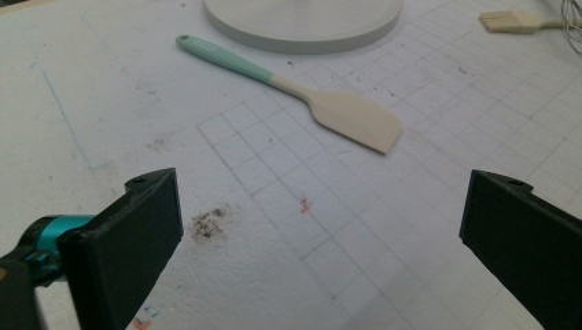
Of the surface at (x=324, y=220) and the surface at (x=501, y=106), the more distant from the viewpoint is the surface at (x=501, y=106).
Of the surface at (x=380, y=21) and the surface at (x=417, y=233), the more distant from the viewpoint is the surface at (x=380, y=21).
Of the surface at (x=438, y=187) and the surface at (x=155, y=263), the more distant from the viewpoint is the surface at (x=438, y=187).
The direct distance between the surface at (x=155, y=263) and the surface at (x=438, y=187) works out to 16.1 cm.
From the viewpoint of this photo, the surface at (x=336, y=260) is 15.3 cm away.
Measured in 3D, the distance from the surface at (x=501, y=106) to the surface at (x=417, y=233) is 13.6 cm.
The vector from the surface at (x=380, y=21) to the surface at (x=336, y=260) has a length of 22.8 cm.
